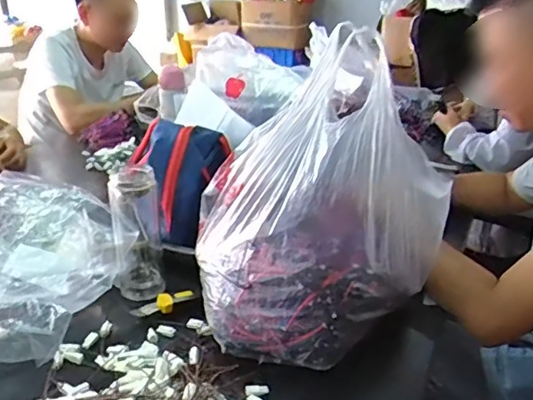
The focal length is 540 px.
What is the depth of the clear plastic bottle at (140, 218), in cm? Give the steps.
Edges: (131, 165), (142, 301)
True size across the view ≈ 19.7 cm
Size in the image = √((142 - 131)² + (301 - 165)²) = 136 px
Depth = focal length · true size / size in the image = 540 · 19.7 / 136 = 78.2 cm
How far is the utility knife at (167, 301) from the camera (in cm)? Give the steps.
Edges: (132, 309), (193, 299)
True size across the view ≈ 8.4 cm
Size in the image = √((193 - 132)² + (309 - 299)²) = 62 px
Depth = focal length · true size / size in the image = 540 · 8.4 / 62 = 73.2 cm
